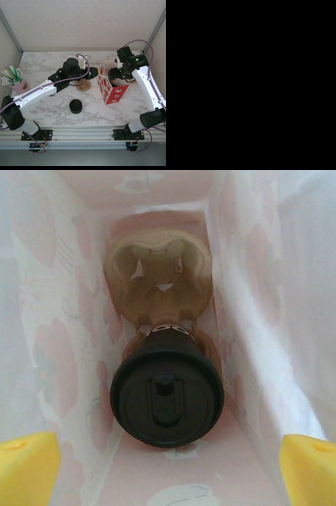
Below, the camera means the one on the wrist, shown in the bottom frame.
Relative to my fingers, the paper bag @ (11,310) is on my left.
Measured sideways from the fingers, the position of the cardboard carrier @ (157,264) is 0.015 m left.
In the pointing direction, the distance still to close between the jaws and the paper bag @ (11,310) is 0.038 m.
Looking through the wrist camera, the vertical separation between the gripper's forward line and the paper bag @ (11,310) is 0.036 m up.
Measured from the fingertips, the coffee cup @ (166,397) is 0.113 m away.
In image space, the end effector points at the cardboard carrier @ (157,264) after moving up.
